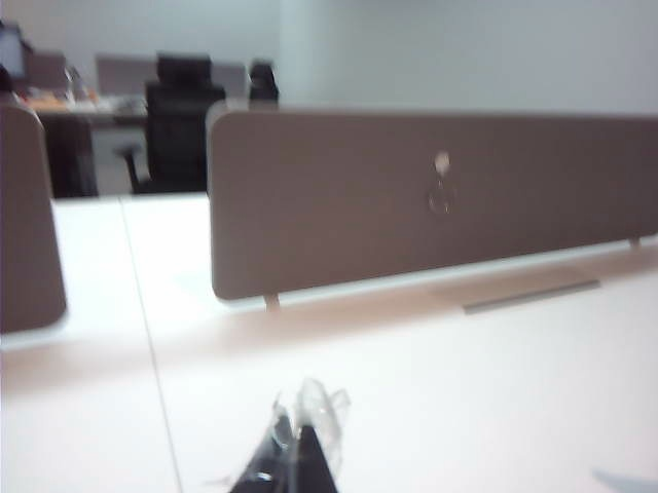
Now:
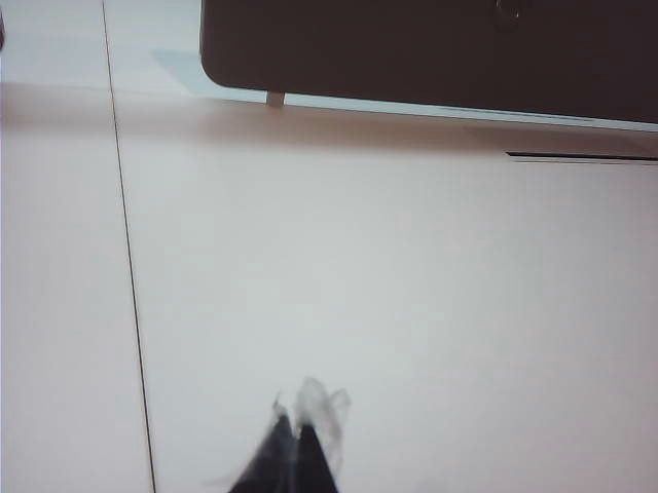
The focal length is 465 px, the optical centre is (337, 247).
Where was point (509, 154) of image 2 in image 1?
[464, 307]
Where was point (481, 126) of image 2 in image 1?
[441, 285]
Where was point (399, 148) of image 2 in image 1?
[374, 327]
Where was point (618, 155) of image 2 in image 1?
[560, 286]
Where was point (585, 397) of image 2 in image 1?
out of view
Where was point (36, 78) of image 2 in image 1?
[91, 331]
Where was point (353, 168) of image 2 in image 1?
[339, 358]
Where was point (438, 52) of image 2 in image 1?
[391, 243]
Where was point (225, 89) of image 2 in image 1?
[232, 302]
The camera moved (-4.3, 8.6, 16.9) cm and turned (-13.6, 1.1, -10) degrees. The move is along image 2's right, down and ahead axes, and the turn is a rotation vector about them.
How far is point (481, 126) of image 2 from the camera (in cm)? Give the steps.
Match in image 1: (441, 285)
Lens distortion: small
Without the rotation = (441, 285) rotated by (13.6, -1.1, 10) degrees = (434, 191)
Parallax in y = 191 − 126 = 65 px
Pixels from centre = 191 − 247 = -56 px
Depth = (focal length × move down − pixels from centre × move ahead) / parallax = (465 × 8.6 − (-56) × 16.9) / 65 = (3999 − (-946.4)) / 65 = 4945.4 / 65 = 76.1 cm
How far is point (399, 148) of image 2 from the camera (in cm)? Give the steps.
Match in image 1: (374, 327)
Lens distortion: small
Without the rotation = (374, 327) rotated by (13.6, -1.1, 10) degrees = (360, 221)
Parallax in y = 221 − 148 = 73 px
Pixels from centre = 221 − 247 = -26 px
Depth = (focal length × move down − pixels from centre × move ahead) / parallax = (465 × 8.6 − (-26) × 16.9) / 73 = (3999 − (-439.4)) / 73 = 4438.4 / 73 = 60.8 cm
